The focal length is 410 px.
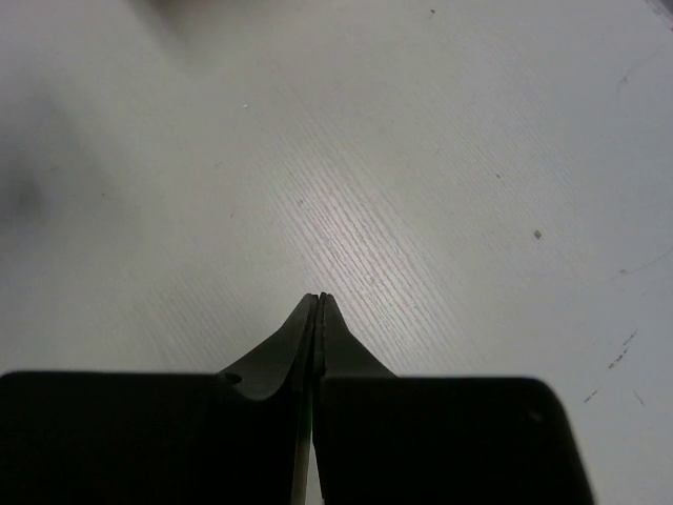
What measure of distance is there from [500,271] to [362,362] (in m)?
0.26

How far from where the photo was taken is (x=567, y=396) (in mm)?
305

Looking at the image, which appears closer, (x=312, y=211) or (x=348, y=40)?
(x=312, y=211)

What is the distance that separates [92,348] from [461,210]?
0.962ft

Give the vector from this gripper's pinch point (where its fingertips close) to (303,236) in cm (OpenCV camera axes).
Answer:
(-1.9, -3.4, 16.4)

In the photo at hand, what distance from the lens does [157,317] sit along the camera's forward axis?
0.978 ft

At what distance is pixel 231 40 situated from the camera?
33.6 cm

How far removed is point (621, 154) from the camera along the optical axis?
339 mm

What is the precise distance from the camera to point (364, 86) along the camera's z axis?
33.5cm

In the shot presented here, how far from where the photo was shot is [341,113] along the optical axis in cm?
33.1

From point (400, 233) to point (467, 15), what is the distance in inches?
8.00

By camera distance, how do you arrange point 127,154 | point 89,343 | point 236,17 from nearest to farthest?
point 89,343 → point 127,154 → point 236,17

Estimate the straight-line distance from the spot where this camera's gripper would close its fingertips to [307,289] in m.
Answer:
0.16

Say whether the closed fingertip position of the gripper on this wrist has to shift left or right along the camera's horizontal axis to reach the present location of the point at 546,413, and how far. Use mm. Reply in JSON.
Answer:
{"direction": "right", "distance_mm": 23}

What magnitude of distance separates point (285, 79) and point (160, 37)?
0.356 ft

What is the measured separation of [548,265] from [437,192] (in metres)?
0.10

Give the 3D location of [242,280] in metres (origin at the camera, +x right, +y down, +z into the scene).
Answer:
(-0.070, 0.016, 0.306)

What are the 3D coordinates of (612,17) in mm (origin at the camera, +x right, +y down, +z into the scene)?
(243, -213, 359)

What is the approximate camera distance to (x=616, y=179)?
1.100 feet

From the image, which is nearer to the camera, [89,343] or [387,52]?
[89,343]

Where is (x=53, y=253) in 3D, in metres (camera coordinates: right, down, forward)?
(-0.210, -0.004, 0.301)

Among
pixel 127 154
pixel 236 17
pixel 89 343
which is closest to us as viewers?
pixel 89 343

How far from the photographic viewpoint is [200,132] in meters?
0.32

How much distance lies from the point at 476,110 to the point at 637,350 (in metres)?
0.23

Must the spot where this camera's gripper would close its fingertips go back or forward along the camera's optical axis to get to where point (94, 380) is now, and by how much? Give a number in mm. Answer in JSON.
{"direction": "back", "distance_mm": 115}

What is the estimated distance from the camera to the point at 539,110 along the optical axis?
1.119 ft
